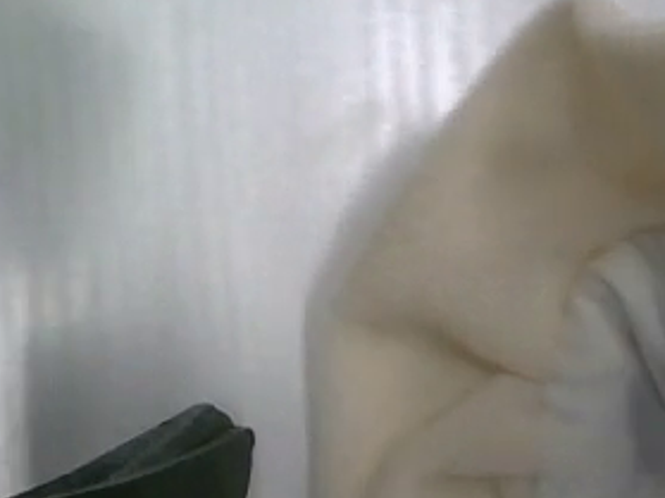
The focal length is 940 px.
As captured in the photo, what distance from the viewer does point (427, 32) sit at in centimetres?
16.4

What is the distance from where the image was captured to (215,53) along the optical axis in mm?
160

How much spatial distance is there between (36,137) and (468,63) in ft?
0.23

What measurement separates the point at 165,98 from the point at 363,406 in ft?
0.19

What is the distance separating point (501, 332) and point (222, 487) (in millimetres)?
47

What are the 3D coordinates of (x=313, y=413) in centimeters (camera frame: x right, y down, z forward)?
(-0.3, 2.8, 15.7)

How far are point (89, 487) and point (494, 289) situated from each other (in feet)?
0.20

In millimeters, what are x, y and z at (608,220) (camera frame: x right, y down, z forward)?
(42, -4, 138)

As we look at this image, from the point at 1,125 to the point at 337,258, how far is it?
55 millimetres

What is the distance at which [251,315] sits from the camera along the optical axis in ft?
0.53

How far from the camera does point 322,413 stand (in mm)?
152

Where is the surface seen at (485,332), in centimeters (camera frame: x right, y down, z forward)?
(2.3, 1.3, 14.0)

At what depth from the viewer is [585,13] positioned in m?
0.13

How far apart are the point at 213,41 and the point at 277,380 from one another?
5.6cm

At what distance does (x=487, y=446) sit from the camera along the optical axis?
0.14 metres

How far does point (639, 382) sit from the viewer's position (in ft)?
0.45

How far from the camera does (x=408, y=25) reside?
0.537 feet

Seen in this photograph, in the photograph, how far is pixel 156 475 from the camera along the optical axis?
116 mm
